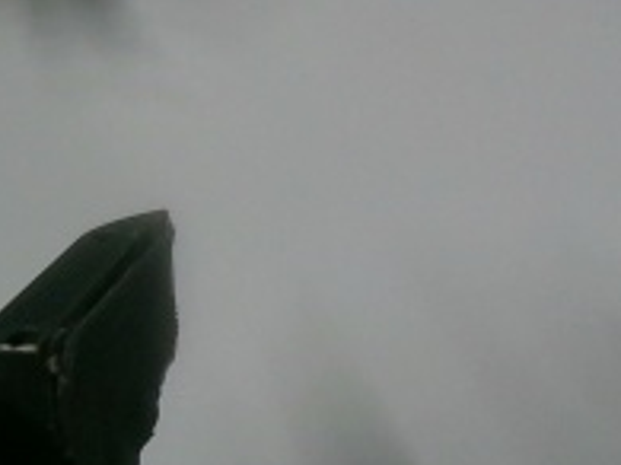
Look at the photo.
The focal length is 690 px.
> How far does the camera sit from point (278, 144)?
253 millimetres
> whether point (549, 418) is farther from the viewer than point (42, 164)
no
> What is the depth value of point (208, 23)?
320 millimetres
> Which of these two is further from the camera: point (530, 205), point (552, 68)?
point (552, 68)
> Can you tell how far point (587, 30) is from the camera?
273 millimetres
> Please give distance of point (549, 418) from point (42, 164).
201 millimetres
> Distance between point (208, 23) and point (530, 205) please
179 millimetres
